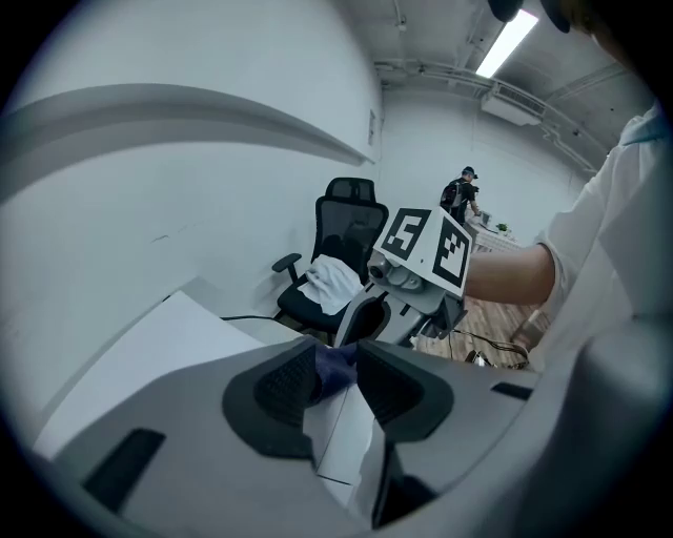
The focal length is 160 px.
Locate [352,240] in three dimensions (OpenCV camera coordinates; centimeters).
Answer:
(11.5, -17.6, 105.4)

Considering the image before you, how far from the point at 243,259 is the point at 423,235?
0.91 meters

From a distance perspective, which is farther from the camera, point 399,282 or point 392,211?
point 392,211

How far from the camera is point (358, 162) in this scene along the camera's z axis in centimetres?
202.8

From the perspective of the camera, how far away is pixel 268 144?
2.367 feet

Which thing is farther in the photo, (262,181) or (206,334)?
(262,181)

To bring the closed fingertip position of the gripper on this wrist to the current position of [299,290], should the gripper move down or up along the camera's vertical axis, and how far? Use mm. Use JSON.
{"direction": "down", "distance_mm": 103}

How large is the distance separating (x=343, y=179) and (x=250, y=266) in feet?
2.64

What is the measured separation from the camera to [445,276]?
0.392 feet

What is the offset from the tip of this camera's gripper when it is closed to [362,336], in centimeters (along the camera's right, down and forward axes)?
(2.5, 3.6, 7.8)

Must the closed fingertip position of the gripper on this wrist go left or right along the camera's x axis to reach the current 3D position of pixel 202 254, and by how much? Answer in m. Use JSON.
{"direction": "left", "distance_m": 0.604}

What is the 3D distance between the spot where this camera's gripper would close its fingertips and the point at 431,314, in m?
0.08

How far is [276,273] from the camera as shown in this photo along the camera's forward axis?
1.12 meters

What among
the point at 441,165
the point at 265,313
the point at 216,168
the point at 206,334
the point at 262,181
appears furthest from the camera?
the point at 441,165

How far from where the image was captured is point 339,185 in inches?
38.51

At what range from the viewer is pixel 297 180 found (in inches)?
41.12

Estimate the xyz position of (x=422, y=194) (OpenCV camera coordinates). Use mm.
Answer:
(1607, -1327, 2592)

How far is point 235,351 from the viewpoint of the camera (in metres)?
0.14

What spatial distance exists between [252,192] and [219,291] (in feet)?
1.76

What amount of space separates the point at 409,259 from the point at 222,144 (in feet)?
2.80

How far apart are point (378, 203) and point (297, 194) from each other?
0.59 meters

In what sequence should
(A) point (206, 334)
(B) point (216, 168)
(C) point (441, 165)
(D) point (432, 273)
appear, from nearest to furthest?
1. (D) point (432, 273)
2. (A) point (206, 334)
3. (B) point (216, 168)
4. (C) point (441, 165)

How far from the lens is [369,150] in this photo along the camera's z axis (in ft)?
6.71

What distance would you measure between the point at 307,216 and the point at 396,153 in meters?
2.39

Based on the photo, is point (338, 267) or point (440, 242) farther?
point (338, 267)

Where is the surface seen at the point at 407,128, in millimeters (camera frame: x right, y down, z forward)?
(1270, -2440, 2141)

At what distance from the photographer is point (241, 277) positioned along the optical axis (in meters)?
0.83
